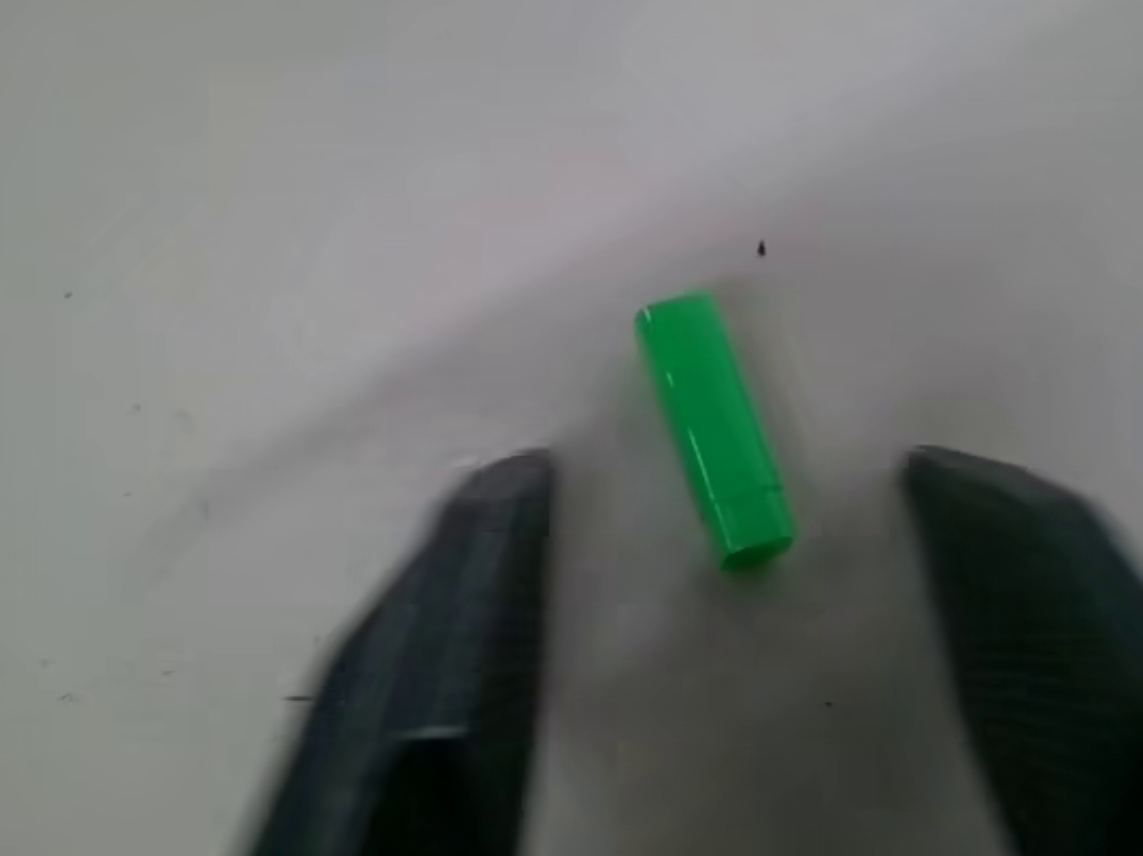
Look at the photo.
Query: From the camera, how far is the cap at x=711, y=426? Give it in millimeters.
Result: approx. 101 mm
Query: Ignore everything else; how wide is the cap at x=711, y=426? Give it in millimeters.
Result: approx. 10 mm
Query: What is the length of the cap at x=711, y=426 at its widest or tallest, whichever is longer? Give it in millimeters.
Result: approx. 34 mm
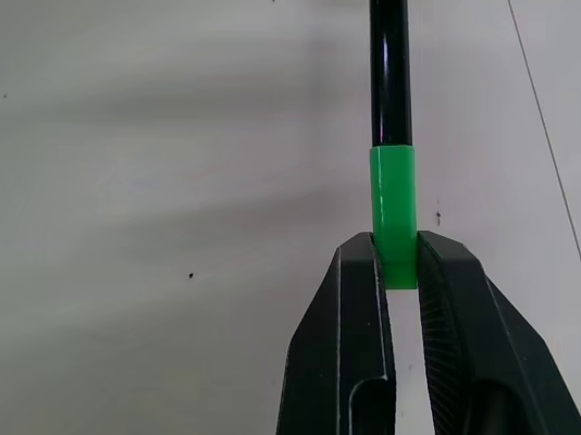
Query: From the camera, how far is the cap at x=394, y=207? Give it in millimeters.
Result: approx. 97 mm
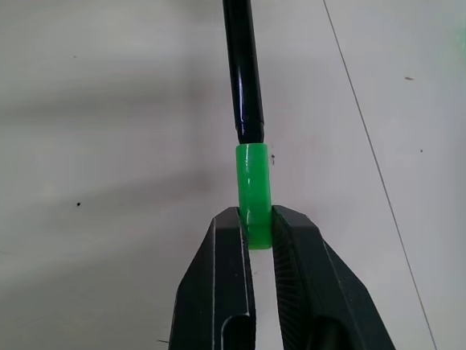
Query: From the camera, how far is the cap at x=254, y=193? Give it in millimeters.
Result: approx. 97 mm
